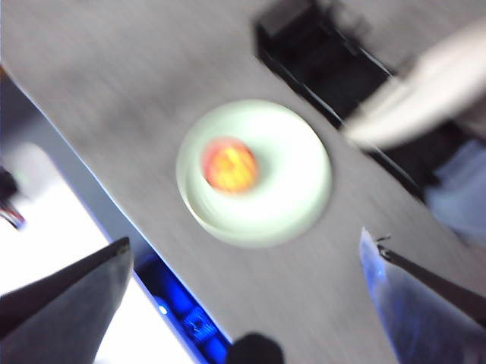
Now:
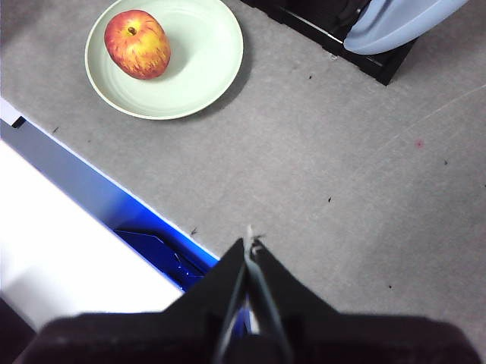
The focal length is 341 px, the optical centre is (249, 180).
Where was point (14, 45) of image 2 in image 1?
[118, 133]
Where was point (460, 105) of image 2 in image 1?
out of view
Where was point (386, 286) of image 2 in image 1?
out of view
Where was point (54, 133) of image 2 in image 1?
[140, 226]
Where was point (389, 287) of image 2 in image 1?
out of view
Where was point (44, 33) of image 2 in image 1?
[145, 126]
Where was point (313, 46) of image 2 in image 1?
[393, 182]
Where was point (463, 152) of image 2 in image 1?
out of view
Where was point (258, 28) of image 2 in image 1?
[341, 153]
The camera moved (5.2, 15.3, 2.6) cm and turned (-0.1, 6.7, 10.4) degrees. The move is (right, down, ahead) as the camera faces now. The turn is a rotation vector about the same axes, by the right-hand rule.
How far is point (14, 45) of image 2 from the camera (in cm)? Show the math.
In image 1: (118, 133)
Lens distortion: small
Without the rotation = (118, 133) rotated by (0.1, -6.7, -10.4) degrees = (63, 159)
Shift in y = 159 - 45 = 114 px
Pixels from centre = 159 - 180 = -21 px
Depth = (focal length · move down - pixels from centre · move ahead) / shift = (341 · 15.3 - (-21) · 2.6) / 114 = (5217.3 - (-54.6)) / 114 = 5271.9 / 114 = 46.2 cm
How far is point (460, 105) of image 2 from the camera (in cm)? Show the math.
In image 1: out of view, so can't triangulate
Depth ≈ 43.6 cm
